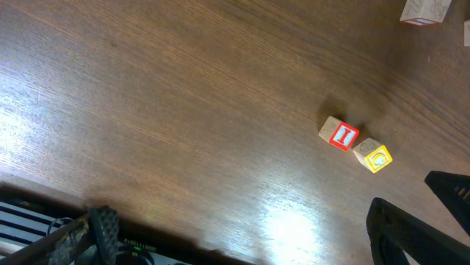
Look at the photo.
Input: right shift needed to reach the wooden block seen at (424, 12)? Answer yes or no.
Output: Yes.
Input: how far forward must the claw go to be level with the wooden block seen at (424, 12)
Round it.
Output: About 22 cm.
